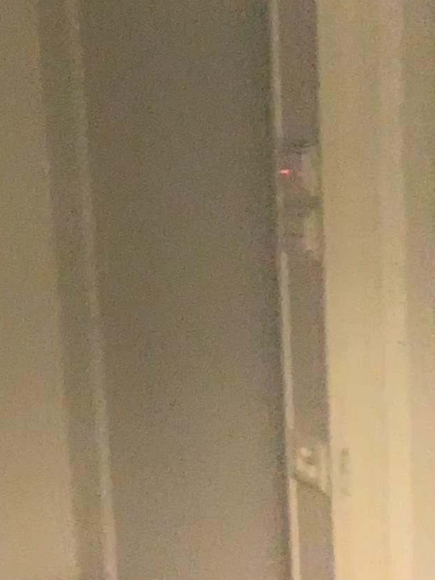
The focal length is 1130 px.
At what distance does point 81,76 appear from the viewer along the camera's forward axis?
97.5 inches

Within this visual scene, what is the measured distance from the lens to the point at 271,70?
1.86 meters

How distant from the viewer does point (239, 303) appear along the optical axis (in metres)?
2.18

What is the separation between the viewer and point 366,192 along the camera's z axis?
1.75 meters

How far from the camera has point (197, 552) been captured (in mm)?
2504

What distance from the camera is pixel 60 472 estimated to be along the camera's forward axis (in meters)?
2.81

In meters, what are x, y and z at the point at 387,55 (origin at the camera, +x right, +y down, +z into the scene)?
(0.26, -0.35, 1.68)

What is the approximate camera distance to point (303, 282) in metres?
1.83

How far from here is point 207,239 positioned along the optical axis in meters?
2.22

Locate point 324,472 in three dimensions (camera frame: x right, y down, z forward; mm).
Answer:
(173, 296, 1901)

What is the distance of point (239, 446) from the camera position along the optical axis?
2.27 metres

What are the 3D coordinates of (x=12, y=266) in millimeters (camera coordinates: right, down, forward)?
(-481, -54, 2634)
